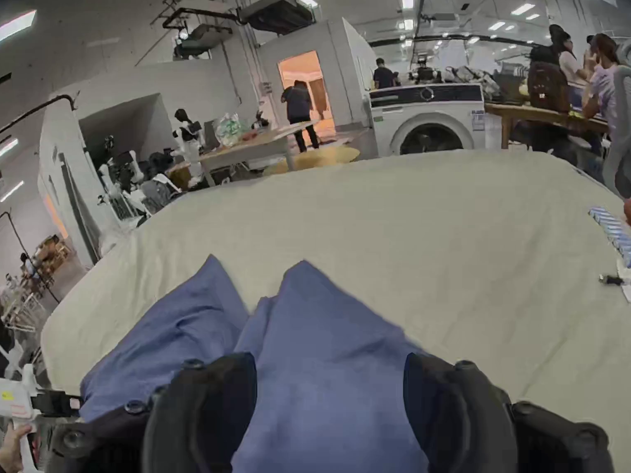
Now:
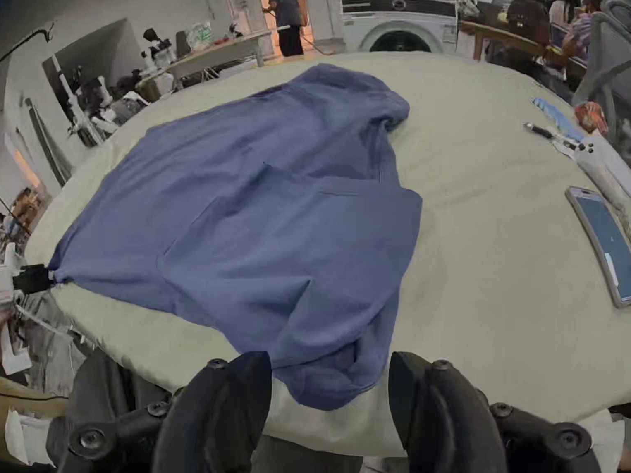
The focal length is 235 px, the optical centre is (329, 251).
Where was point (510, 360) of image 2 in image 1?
out of view
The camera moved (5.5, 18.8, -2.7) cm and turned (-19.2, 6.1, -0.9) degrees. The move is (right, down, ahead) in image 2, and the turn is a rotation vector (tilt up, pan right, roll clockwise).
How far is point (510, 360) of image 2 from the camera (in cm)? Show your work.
Match in image 1: out of view, so can't triangulate
Depth ≈ 11.4 cm
